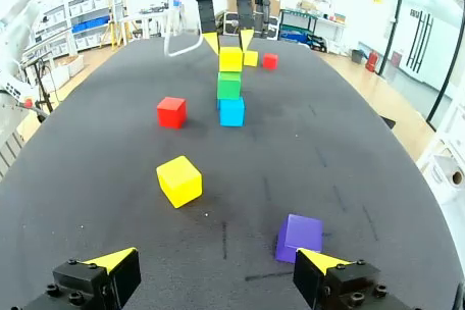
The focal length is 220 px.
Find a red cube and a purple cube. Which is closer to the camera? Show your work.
Red cube: pixel (171, 109), depth: about 25.8 cm
Purple cube: pixel (301, 231), depth: about 15.1 cm
Compare the depths: 15.1 < 25.8
Closer: purple cube
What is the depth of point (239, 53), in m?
0.250
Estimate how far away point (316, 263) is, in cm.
8.1
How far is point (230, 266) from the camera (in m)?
0.163
